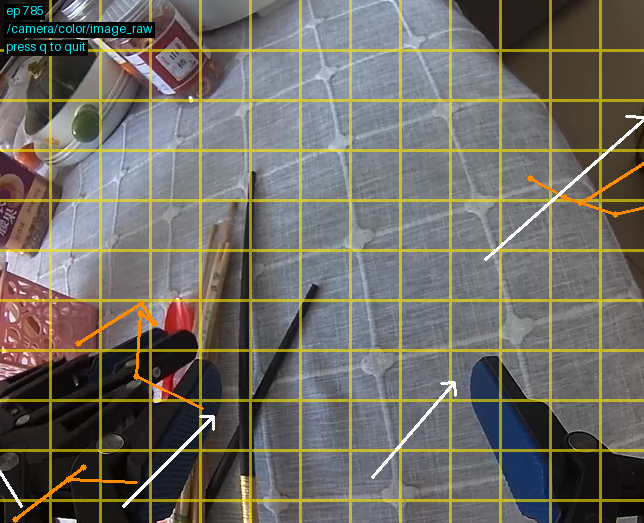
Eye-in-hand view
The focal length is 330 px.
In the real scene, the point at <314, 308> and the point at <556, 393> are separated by 0.138 m, point to point.
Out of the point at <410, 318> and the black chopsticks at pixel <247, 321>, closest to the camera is the point at <410, 318>.
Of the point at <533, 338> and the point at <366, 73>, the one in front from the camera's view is the point at <533, 338>.
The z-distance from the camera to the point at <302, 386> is 0.209 m.
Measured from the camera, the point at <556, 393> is 0.154 m away.
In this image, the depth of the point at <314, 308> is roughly 0.222 m.
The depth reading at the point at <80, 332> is 0.276 m.
